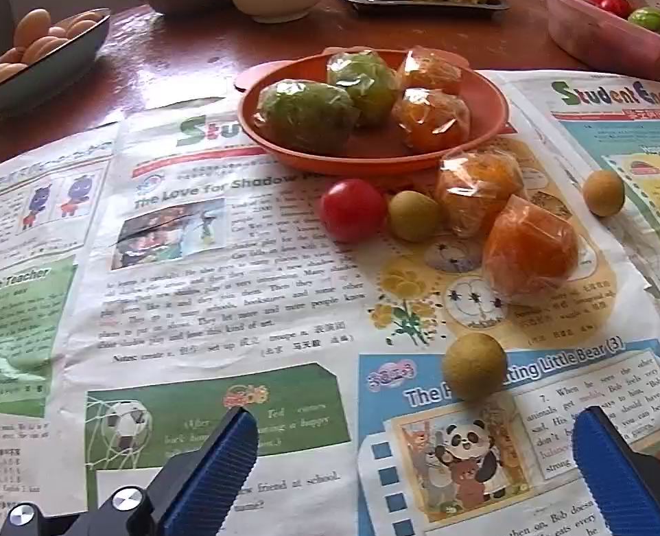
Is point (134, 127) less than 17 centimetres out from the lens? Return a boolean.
False
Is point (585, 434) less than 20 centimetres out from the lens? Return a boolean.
True
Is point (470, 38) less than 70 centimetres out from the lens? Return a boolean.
True
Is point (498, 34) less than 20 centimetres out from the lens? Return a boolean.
False
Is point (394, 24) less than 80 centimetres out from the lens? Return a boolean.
True
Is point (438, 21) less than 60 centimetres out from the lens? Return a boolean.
True
